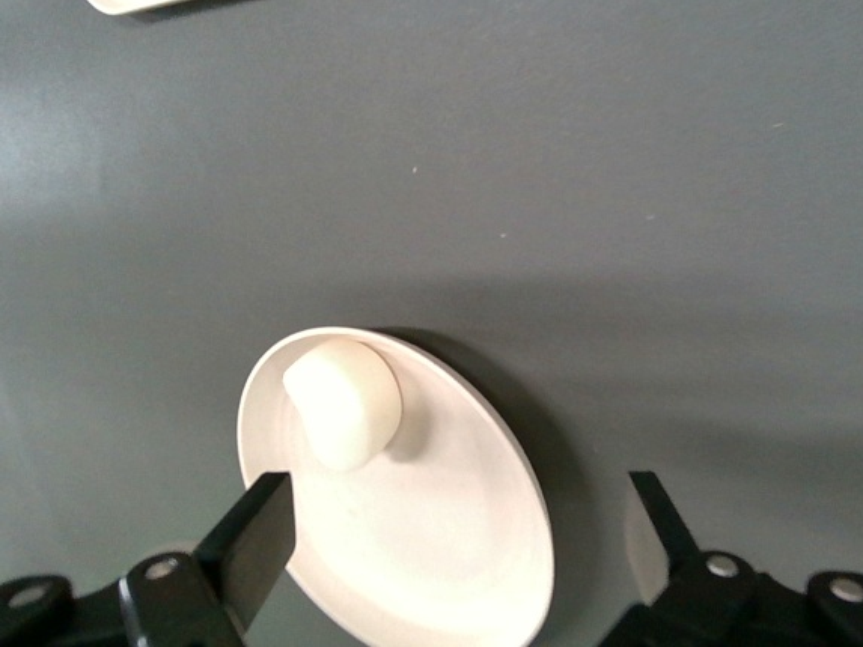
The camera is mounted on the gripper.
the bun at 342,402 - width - 50 millimeters.
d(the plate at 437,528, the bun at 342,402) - 97 millimeters.
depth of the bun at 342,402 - 282 millimeters.
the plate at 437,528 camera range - 321 millimeters.
